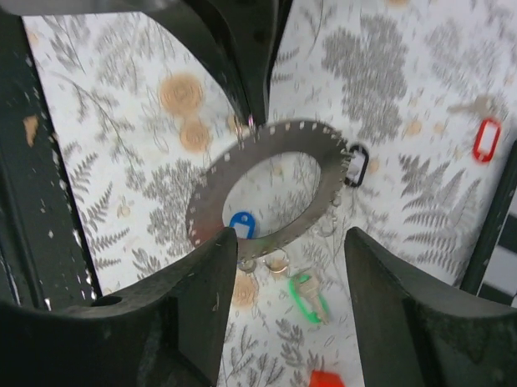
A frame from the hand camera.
which direction should the gripper slide sideways so it gets farther from the red-tagged key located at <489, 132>? Answer: Left.
For the gripper to distance itself from the floral cloth located at <396, 51>, does it need to move left or right? Answer: Left.
Measured from the floral cloth located at <396, 51>, is the red-tagged key up or down in the camera frame? Answer: Down.
Suppose the gripper extends 31 cm forward. Do the fingertips end up short of the point level with the red-tagged key? (Y/N) Answer: N.
